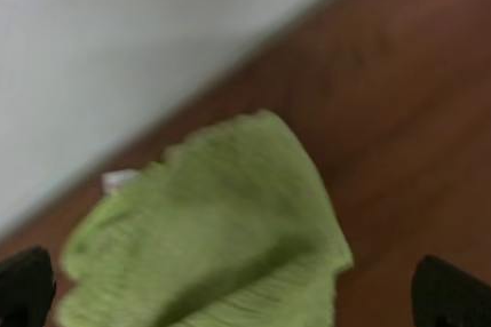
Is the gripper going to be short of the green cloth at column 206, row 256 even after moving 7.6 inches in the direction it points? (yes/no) no
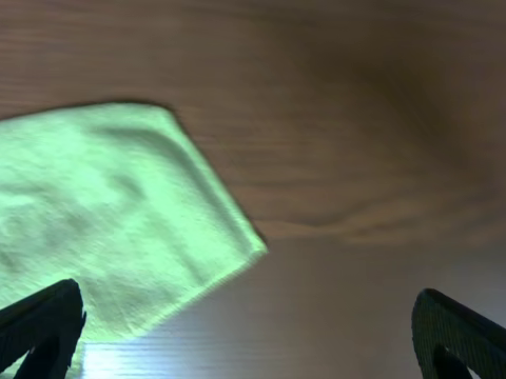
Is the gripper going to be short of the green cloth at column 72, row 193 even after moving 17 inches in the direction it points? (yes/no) no
